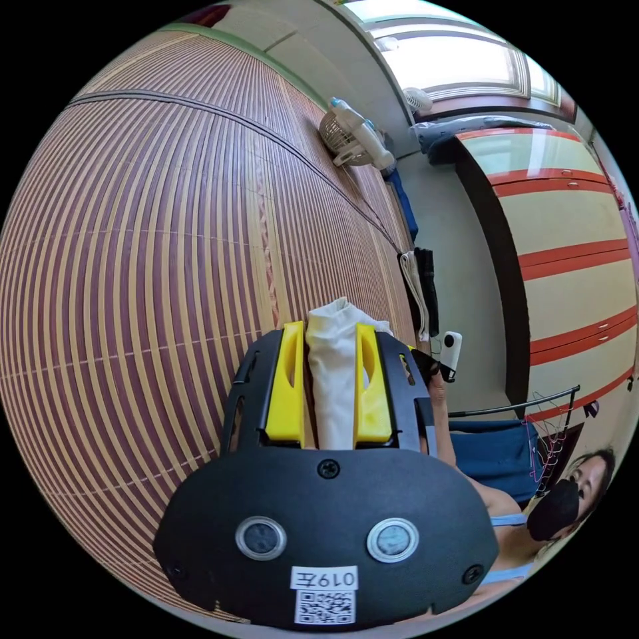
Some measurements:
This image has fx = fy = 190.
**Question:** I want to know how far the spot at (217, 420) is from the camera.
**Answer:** approx. 0.119 metres

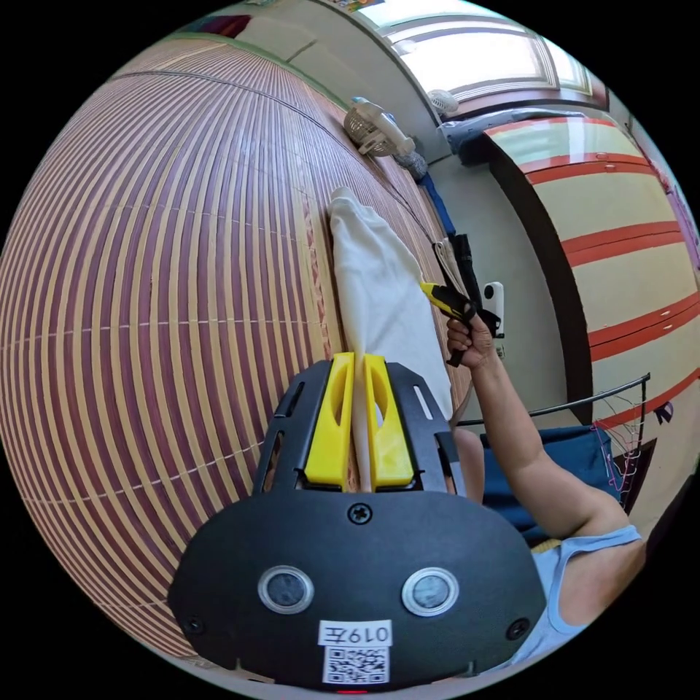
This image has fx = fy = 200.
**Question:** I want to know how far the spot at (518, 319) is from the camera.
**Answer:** approx. 1.259 metres

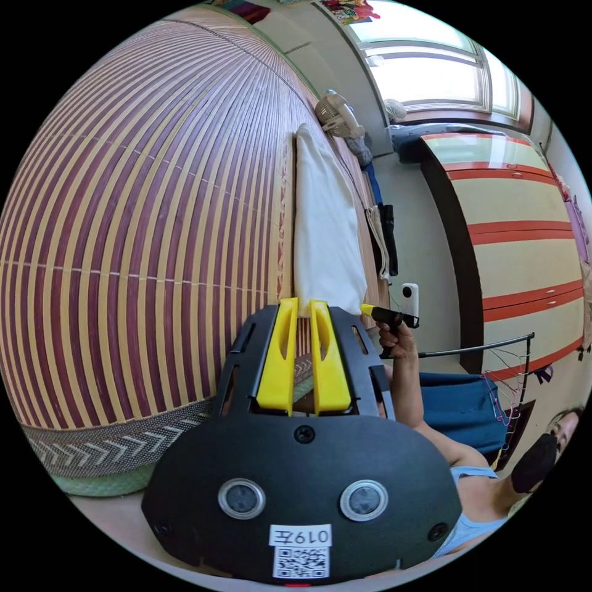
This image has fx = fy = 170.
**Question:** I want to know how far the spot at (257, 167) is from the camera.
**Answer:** approx. 0.153 metres

